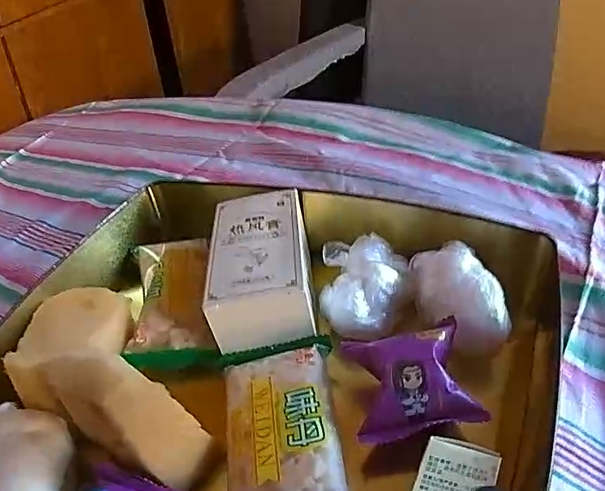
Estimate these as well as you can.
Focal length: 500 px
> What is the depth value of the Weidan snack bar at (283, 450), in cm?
18.9 cm
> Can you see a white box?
yes
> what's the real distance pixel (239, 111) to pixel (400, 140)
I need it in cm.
19.3 cm
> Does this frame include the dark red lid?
no
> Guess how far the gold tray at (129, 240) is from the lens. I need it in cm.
33.4 cm
